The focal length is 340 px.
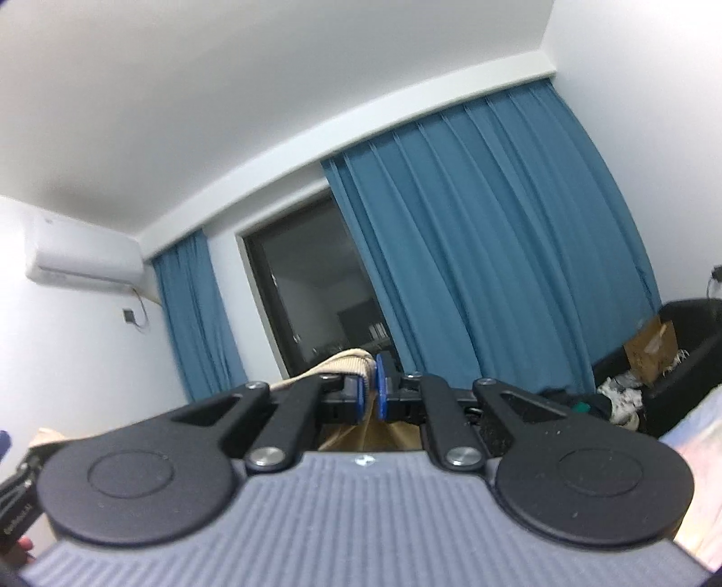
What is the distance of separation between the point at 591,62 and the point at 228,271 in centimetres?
259.3

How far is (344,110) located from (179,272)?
1.558 m

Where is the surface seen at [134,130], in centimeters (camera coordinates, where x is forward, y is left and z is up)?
(119.1, 112.1, 73.5)

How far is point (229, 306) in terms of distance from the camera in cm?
210.1

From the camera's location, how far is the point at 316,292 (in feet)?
6.959

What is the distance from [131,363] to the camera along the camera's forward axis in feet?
5.306

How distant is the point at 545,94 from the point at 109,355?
3.103 metres

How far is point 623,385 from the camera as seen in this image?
1333 millimetres

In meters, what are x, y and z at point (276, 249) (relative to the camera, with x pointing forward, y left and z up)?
(2.197, 0.619, 0.229)

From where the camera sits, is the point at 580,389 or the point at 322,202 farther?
the point at 322,202

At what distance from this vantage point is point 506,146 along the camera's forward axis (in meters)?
1.750

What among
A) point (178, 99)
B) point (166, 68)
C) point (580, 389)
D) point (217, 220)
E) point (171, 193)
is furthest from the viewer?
point (217, 220)

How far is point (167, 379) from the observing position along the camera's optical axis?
73.36 inches

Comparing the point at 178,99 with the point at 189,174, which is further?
the point at 189,174

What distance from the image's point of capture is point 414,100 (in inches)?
69.69

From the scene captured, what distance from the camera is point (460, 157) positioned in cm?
178.1

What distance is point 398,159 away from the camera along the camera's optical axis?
1867 millimetres

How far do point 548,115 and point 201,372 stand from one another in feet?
9.169

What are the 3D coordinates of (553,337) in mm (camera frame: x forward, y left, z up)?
(1600, -998, -287)

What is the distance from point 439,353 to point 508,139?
4.285 feet

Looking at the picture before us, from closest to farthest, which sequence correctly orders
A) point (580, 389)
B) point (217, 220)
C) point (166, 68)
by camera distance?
point (166, 68) → point (580, 389) → point (217, 220)

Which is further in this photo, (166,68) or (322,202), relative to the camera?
(322,202)

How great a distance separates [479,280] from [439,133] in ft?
2.934
